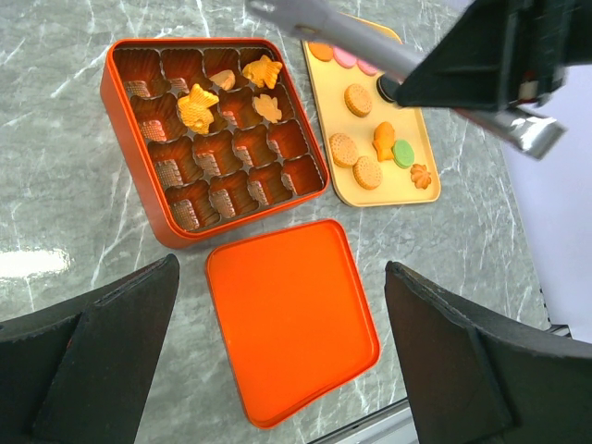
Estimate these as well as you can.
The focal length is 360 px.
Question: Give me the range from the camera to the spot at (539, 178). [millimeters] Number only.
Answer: 762

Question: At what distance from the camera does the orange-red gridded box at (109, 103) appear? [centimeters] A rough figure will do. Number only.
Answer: 33

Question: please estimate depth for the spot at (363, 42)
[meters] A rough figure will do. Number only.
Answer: 0.26

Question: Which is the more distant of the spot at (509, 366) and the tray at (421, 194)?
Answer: tray at (421, 194)

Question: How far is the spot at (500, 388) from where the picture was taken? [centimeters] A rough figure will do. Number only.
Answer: 7

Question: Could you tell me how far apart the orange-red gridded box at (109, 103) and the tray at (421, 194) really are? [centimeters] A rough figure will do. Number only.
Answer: 45

